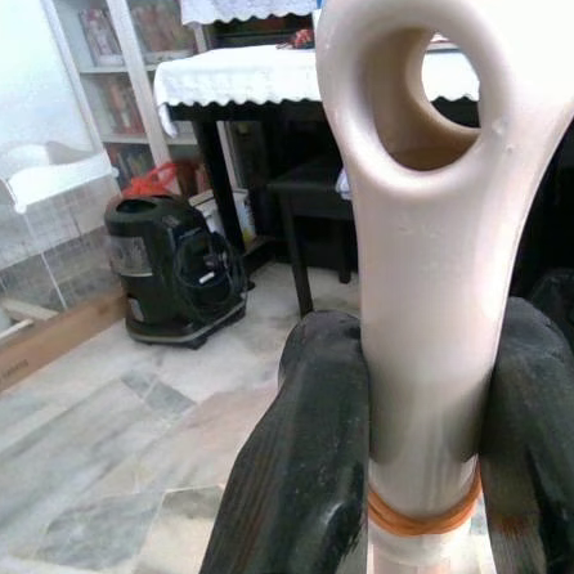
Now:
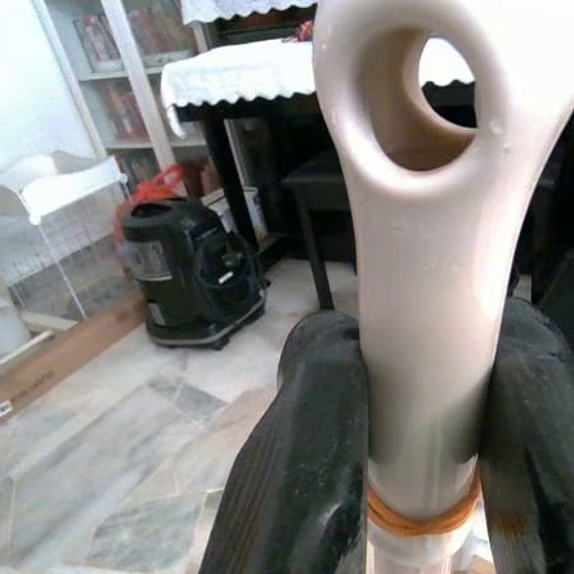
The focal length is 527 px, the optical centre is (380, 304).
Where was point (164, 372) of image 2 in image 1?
[138, 368]
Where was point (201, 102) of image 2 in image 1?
[192, 102]
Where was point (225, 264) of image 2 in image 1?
[206, 264]
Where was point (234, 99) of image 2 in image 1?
[225, 102]
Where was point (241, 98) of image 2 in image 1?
[231, 101]
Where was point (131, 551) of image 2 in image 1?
[83, 547]
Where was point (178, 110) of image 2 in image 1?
[170, 108]
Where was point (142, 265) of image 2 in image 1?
[124, 260]
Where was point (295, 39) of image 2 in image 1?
[290, 46]
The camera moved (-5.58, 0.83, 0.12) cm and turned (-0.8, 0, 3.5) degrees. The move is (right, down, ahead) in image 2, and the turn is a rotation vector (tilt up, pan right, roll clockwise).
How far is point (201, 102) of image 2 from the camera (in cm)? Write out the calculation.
Match in image 1: (192, 102)
Lens distortion: small
Without the rotation = (192, 102) rotated by (0.8, 0, -3.5) degrees = (179, 105)
Parallax in x = 179 - 201 = -22 px
Pixels from centre = 179 - 380 = -201 px
Depth = (focal length * move right - pixels from centre * move ahead) / parallax = (527 * (-5.58) - (-201) * 0.12) / (-22) = (-2940.66 - (-24.12)) / (-22) = -2916.54 / (-22) = 132.6 cm
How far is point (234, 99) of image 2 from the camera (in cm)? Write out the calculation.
Match in image 1: (225, 102)
Lens distortion: small
Without the rotation = (225, 102) rotated by (0.8, 0, -3.5) degrees = (212, 103)
Parallax in x = 212 - 234 = -22 px
Pixels from centre = 212 - 380 = -168 px
Depth = (focal length * move right - pixels from centre * move ahead) / parallax = (527 * (-5.58) - (-168) * 0.12) / (-22) = (-2940.66 - (-20.16)) / (-22) = -2920.5 / (-22) = 132.8 cm
